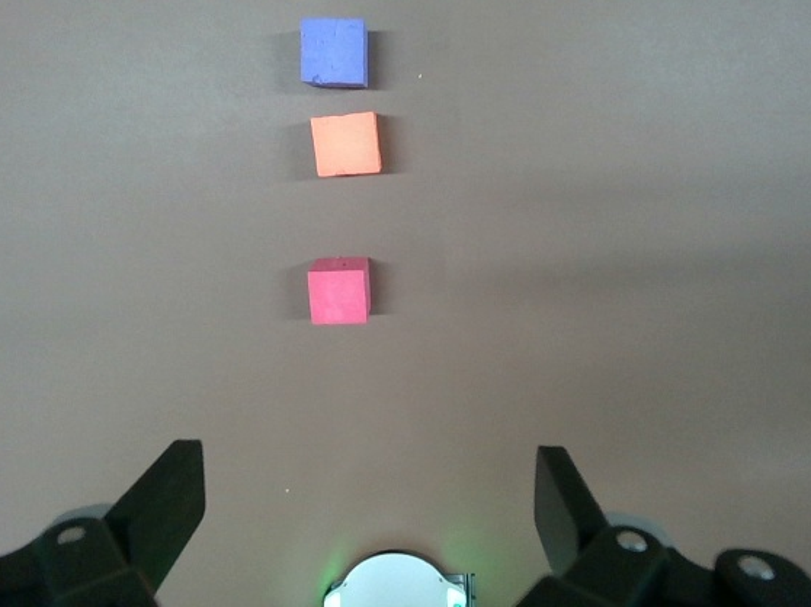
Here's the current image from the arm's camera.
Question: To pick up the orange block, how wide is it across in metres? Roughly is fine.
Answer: 0.06 m

